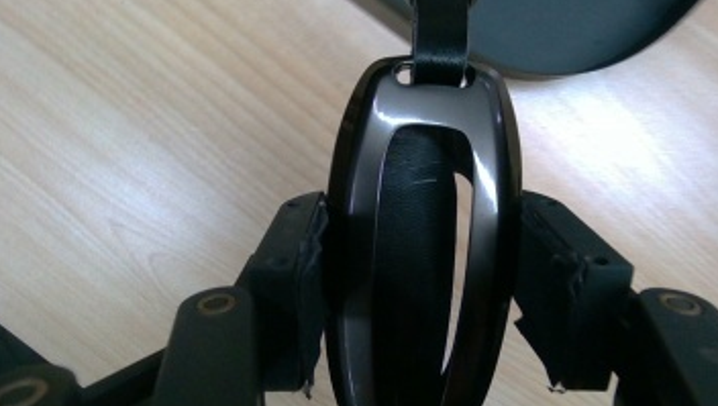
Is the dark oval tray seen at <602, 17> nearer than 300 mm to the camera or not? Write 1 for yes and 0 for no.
1
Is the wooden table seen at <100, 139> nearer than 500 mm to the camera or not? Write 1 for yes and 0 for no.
1
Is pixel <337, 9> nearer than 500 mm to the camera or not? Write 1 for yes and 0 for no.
1
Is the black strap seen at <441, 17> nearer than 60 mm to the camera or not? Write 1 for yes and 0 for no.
0
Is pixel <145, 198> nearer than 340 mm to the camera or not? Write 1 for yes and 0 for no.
1
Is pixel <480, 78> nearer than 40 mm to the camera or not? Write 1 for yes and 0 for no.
0
